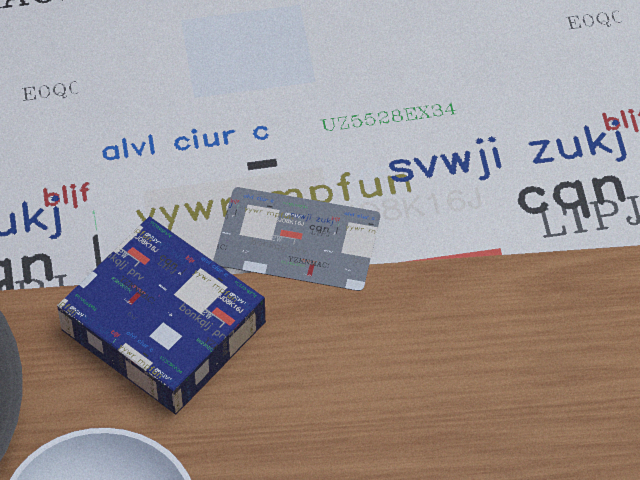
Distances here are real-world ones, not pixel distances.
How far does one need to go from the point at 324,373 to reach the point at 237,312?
0.193 feet

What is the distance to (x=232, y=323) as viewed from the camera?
125.3cm

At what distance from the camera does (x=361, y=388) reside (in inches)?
49.73

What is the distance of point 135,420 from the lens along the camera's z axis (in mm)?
1252

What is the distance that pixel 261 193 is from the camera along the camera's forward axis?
1331 mm

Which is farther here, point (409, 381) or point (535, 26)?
point (535, 26)

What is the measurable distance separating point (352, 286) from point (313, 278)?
0.073 ft

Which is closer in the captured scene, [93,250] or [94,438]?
[94,438]

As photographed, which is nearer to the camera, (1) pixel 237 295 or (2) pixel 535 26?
(1) pixel 237 295

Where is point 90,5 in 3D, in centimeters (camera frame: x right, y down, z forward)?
(-13.8, -14.2, 140.9)

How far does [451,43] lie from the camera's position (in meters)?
1.393

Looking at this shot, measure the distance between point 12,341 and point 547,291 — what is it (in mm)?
296

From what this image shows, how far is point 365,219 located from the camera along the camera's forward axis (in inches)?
52.04

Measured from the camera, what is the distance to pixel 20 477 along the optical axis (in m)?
1.197

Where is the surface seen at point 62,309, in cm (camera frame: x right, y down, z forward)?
(-13.9, 3.7, 125.9)

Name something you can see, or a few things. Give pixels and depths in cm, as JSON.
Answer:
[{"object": "card", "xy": [297, 238], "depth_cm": 131.5}]

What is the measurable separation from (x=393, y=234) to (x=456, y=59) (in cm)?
13.0

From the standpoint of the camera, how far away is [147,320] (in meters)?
1.254
